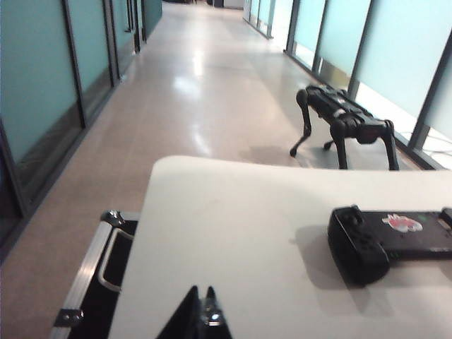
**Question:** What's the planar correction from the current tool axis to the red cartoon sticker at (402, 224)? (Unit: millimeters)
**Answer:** Right 235 mm, down 192 mm

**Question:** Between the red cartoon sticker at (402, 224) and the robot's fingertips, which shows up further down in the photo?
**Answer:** The robot's fingertips

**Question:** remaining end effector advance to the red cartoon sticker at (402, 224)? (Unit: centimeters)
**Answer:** 27.9 cm

